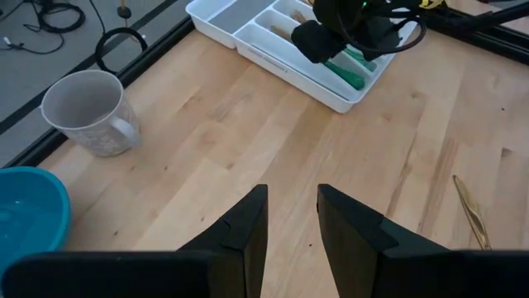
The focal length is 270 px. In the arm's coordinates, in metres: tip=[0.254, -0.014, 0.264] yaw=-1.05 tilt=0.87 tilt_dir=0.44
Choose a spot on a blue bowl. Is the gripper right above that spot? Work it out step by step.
Blue bowl: pixel (34, 194)
Going straight down, the gripper lands at: (255, 270)
Gap right in the image ≈ -0.293 m
Gap up in the image ≈ 0.083 m
Image right, in the arm's axes = (cos(yaw), sin(yaw)) = (cos(-1.05), sin(-1.05)) = (0.498, -0.867)
Image up, in the arm's axes = (-sin(yaw), cos(yaw)) = (0.867, 0.498)
Move = gap right × image right + gap up × image up = -0.293 × (0.498, -0.867) + 0.083 × (0.867, 0.498) = (-0.074, 0.295) m
New position = tip + move = (0.254, -0.014) + (-0.074, 0.295) = (0.180, 0.281) m
Length of the move = √((-0.074)² + 0.295²) = 0.304 m
Lined up (within 0.02 m)? 0.304 ≥ 0.02, so no
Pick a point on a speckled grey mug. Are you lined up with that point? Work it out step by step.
Speckled grey mug: pixel (87, 110)
Going straight down, the gripper lands at: (255, 270)
Gap right in the image ≈ -0.267 m
Gap up in the image ≈ 0.219 m
Image right, in the arm's axes = (cos(yaw), sin(yaw)) = (cos(-1.05), sin(-1.05)) = (0.498, -0.867)
Image up, in the arm's axes = (-sin(yaw), cos(yaw)) = (0.867, 0.498)
Move = gap right × image right + gap up × image up = -0.267 × (0.498, -0.867) + 0.219 × (0.867, 0.498) = (0.057, 0.341) m
New position = tip + move = (0.254, -0.014) + (0.057, 0.341) = (0.311, 0.327) m
Length of the move = √(0.057² + 0.341²) = 0.346 m
Lined up (within 0.02 m)? 0.346 ≥ 0.02, so no
